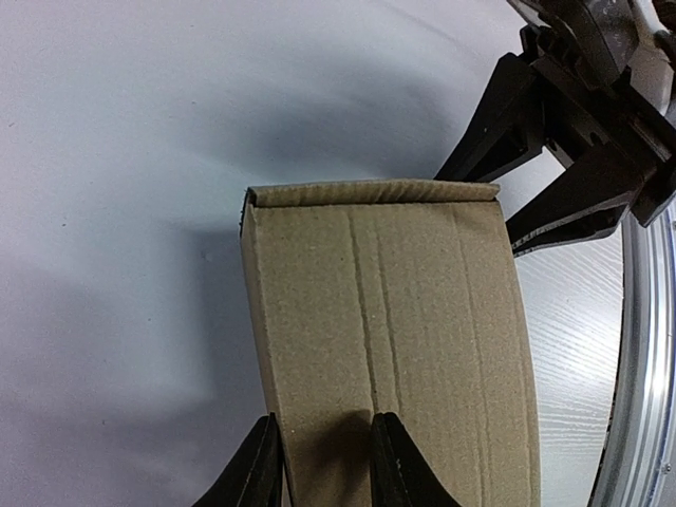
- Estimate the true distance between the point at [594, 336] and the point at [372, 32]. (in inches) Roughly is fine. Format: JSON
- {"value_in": 10}
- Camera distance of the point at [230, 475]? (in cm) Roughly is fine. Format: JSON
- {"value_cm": 6}
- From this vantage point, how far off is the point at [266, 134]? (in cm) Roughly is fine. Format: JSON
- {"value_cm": 16}
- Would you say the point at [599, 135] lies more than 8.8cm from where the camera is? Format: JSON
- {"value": true}
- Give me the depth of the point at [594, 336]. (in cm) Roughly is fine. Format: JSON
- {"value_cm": 19}
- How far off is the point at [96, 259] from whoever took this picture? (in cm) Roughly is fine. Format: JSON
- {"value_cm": 12}
